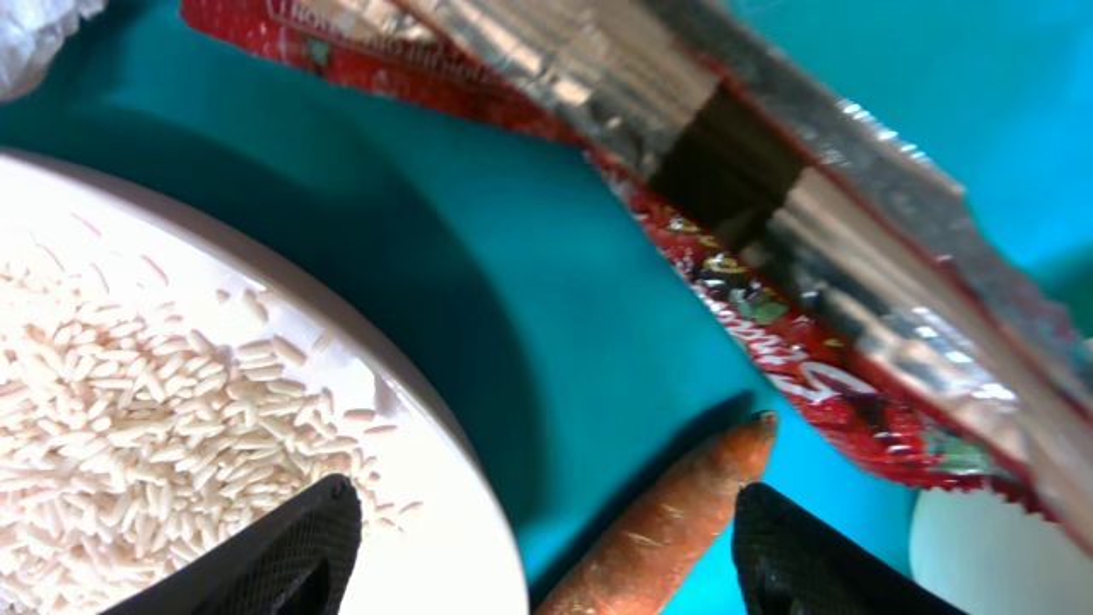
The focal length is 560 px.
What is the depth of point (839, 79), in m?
0.085
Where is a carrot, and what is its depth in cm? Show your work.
Location: (624, 581)
Edges: (639, 499), (701, 555)
Apparent span = √((701 - 639)² + (555 - 499)²) = 84 px
True span ≈ 1.6 cm
Distance from the camera = focal length × true span / apparent span = 560 × 1.6 / 84 = 10.7 cm
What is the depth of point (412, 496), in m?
0.118
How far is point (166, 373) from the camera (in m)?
0.098
